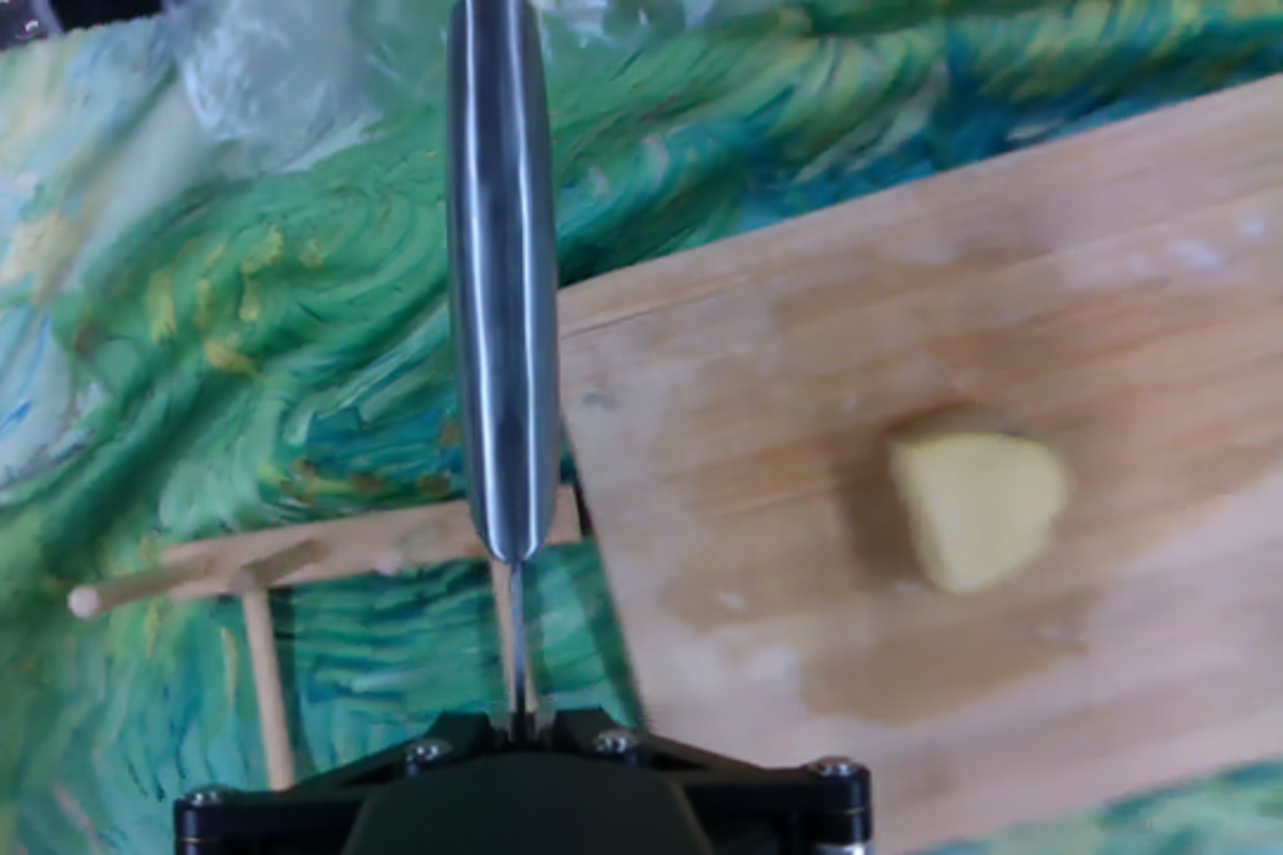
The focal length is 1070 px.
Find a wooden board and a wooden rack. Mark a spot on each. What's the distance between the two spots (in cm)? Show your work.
Wooden board: pixel (1096, 286), depth: about 38.6 cm
Wooden rack: pixel (262, 571), depth: about 39.8 cm
Gap across the image: about 32.0 cm
Depth gap = 39.8 - 38.6 = 1.2 cm
Distance = sqrt(gap across the image^2 + depth gap^2) = sqrt(32.0^2 + 1.2^2) = 32.0 cm
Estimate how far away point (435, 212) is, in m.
0.411
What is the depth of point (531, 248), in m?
0.151
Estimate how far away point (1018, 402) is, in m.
0.389
